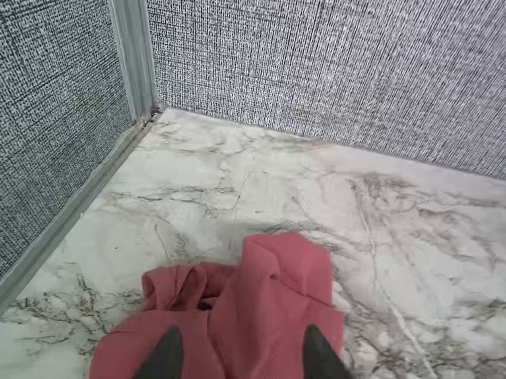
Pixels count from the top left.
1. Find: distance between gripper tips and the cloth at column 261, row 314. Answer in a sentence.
Distance is 9.7 cm.
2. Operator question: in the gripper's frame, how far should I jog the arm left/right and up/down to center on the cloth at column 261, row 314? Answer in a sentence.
The gripper should go 1.6 cm to the right and 6.8 cm down.
